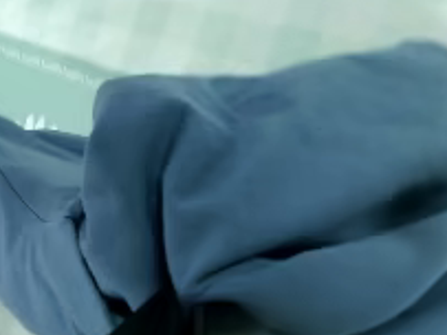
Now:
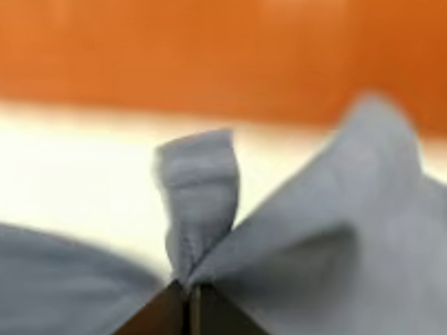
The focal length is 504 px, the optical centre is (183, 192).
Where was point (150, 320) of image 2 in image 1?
on the gripper
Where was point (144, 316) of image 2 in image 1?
on the gripper
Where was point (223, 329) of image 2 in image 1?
on the gripper
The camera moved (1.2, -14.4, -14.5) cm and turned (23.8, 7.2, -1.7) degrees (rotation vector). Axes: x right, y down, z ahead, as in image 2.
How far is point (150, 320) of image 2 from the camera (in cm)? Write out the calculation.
In image 1: it moves with the camera, so can't triangulate
Estimated depth: about 15.0 cm
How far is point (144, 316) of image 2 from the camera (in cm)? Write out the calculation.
In image 1: it moves with the camera, so can't triangulate
Estimated depth: about 15.3 cm
